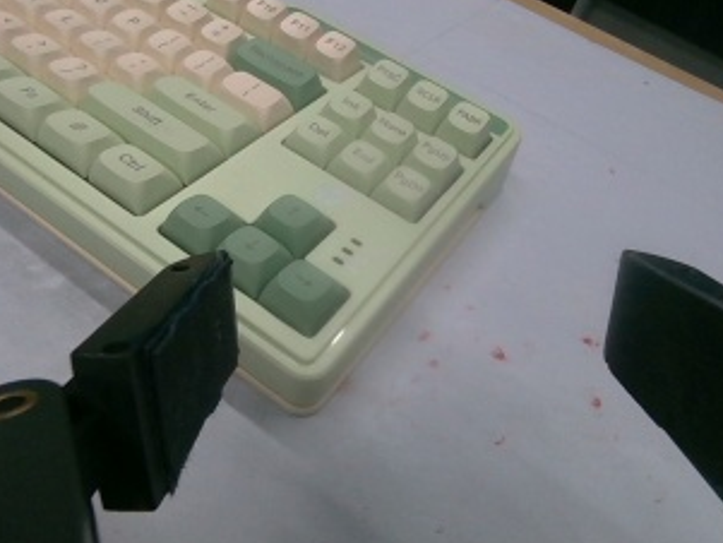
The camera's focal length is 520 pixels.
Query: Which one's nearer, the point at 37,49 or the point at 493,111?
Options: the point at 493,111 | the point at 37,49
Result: the point at 37,49
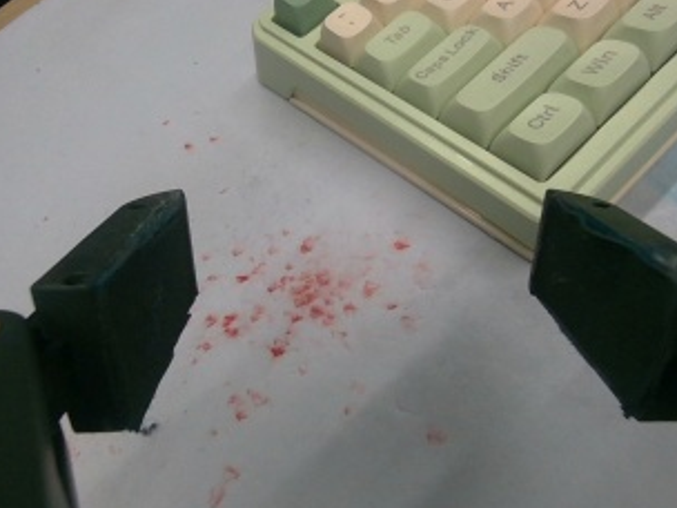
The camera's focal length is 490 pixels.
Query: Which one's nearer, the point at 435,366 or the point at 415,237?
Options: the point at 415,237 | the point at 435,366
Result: the point at 435,366
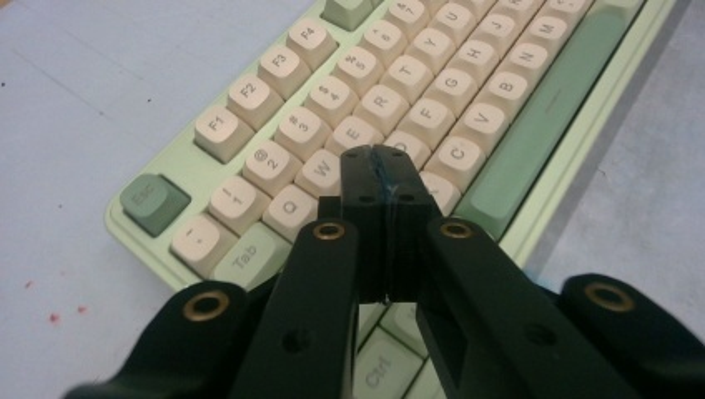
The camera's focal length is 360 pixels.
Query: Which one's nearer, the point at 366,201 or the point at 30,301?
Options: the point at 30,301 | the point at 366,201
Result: the point at 366,201
